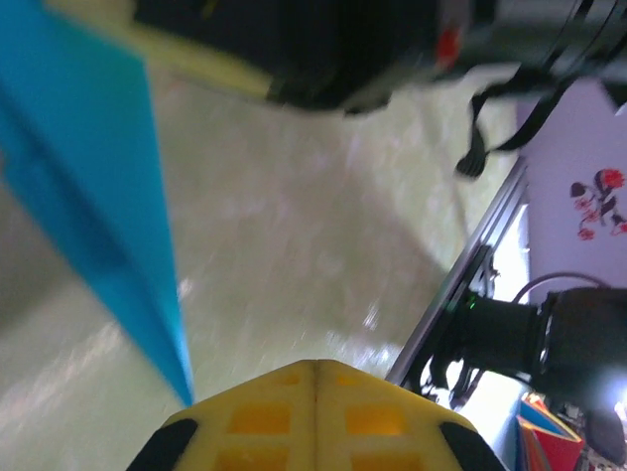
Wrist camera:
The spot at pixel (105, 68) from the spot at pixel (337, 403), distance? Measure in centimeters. about 11.2 cm
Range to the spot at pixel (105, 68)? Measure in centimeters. about 11.4 cm
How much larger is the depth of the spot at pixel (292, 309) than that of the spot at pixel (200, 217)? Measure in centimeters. about 4.6 cm
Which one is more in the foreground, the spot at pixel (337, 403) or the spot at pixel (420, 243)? the spot at pixel (337, 403)
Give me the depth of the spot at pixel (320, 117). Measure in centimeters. about 19.7 cm
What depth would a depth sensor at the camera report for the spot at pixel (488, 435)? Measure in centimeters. about 52.0 cm
